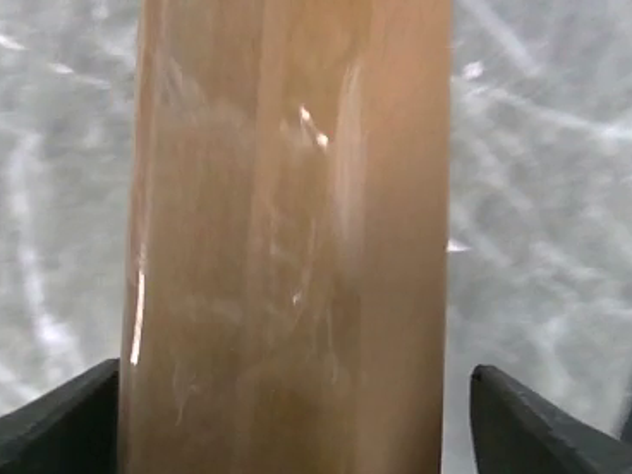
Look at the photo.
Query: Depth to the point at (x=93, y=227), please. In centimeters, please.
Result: 30.9 centimeters
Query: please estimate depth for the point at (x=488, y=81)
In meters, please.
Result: 0.338 meters
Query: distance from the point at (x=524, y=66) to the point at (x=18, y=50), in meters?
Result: 0.242 meters
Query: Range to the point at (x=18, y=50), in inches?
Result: 12.6 inches
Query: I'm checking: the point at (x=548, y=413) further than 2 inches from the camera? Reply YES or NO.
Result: YES
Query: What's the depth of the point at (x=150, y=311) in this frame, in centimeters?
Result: 11.1 centimeters
